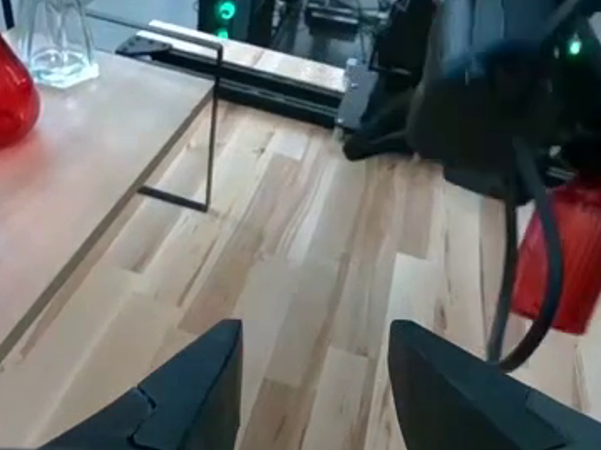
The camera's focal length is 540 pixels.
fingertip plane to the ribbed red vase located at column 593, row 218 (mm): 208
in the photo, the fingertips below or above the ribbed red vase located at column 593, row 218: below
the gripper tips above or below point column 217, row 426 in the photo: above
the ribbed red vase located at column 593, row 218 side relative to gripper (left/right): right
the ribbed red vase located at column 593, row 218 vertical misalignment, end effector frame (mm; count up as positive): -35
